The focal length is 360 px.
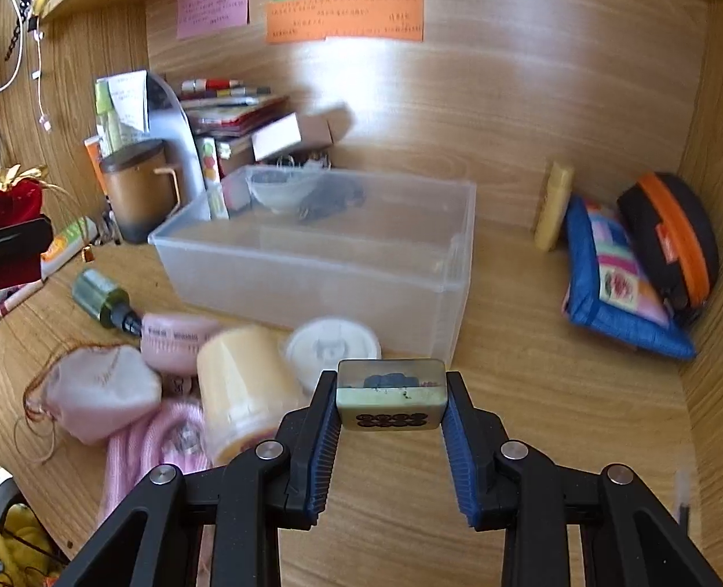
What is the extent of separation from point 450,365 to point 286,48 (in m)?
0.424

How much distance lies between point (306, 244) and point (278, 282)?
0.456 ft

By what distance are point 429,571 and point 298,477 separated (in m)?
0.138

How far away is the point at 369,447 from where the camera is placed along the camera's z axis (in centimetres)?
20.9

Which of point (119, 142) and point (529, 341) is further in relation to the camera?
point (119, 142)

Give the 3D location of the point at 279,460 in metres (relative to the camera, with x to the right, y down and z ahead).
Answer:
(-0.020, 0.039, 0.076)

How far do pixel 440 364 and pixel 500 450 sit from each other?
0.039 metres

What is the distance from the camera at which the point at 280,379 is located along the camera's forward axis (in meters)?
0.177

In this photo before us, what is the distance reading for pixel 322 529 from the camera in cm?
16.7

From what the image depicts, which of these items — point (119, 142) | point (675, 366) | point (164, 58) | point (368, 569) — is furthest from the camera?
point (164, 58)

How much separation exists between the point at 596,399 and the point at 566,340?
0.209 feet

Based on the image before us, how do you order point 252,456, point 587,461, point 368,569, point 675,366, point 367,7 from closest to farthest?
1. point 252,456
2. point 368,569
3. point 587,461
4. point 675,366
5. point 367,7

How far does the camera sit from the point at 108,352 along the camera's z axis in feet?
0.715

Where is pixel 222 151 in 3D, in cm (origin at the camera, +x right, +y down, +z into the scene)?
(-16.8, -16.8, 38.2)

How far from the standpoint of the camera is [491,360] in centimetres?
25.8

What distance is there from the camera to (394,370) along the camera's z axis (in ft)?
0.363

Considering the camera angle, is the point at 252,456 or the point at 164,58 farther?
the point at 164,58

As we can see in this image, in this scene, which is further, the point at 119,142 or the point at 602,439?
the point at 119,142

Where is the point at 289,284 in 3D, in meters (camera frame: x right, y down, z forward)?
(-0.050, -0.006, 0.247)

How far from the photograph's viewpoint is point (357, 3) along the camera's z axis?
0.311m

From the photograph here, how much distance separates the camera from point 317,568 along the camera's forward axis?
5.86 inches

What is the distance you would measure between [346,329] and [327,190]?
0.181 meters

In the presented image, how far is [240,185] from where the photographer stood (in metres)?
0.378
